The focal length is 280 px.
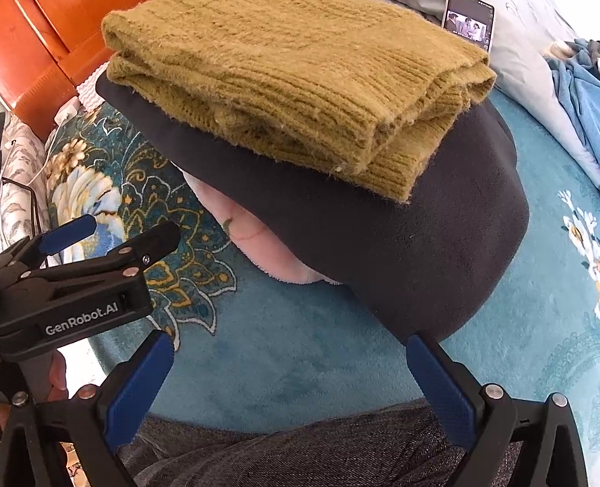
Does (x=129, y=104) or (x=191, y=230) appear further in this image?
(x=191, y=230)

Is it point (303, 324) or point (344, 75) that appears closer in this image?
point (344, 75)

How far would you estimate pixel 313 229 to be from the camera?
6.04 inches

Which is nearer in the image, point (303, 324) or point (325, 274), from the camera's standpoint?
point (325, 274)

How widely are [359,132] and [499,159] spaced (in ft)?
0.45

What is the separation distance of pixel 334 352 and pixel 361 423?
60 millimetres

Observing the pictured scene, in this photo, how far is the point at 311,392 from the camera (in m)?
0.19

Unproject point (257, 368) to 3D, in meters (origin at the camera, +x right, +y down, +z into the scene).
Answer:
(-0.033, 0.098, 0.200)

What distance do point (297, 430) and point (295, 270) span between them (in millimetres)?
123

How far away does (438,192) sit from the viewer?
0.14 meters

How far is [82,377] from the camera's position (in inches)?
8.47

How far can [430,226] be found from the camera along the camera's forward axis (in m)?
0.14

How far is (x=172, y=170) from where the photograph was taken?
0.887ft

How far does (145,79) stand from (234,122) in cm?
11.6

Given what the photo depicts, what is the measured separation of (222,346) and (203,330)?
0.83 inches

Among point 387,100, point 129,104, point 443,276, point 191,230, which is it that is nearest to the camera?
point 387,100

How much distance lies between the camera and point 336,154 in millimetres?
99

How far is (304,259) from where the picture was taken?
16.4 cm

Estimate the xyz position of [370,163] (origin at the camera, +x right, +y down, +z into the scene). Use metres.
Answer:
(0.031, -0.036, 0.116)

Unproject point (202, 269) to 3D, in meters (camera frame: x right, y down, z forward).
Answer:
(-0.086, 0.023, 0.232)

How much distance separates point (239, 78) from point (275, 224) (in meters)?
0.09

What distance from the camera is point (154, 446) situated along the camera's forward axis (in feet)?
0.57

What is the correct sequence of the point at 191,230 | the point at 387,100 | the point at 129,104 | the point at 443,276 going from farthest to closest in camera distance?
the point at 191,230 > the point at 129,104 > the point at 443,276 > the point at 387,100
